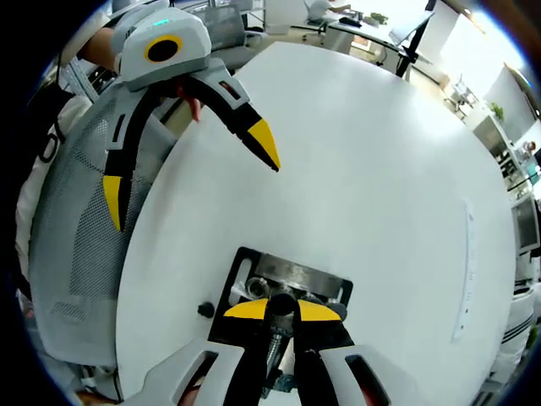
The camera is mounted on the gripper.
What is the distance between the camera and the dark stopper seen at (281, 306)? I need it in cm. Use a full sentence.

The camera is separated from the dark stopper seen at (281, 306) by 11.6 centimetres.

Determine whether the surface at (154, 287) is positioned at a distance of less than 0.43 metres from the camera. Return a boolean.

true

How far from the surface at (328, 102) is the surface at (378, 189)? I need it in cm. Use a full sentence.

The segment joining the surface at (378, 189) and the surface at (328, 102) has a length of 18.8 centimetres.

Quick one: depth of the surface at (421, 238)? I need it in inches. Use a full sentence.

Seen from the camera, the surface at (421, 238) lies at a depth of 8.1 inches.

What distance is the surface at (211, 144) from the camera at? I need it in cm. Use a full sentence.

The camera sees the surface at (211, 144) at a depth of 23.9 centimetres.

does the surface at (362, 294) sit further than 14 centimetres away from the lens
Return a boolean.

true

